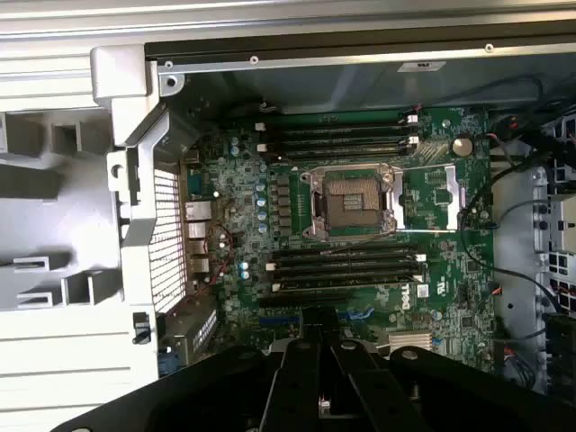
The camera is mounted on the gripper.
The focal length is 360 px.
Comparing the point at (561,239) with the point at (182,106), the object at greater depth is the point at (561,239).
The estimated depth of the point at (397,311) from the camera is 14.3 inches.
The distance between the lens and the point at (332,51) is 8.1 inches.
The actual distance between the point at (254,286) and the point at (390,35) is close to 10.0 inches.
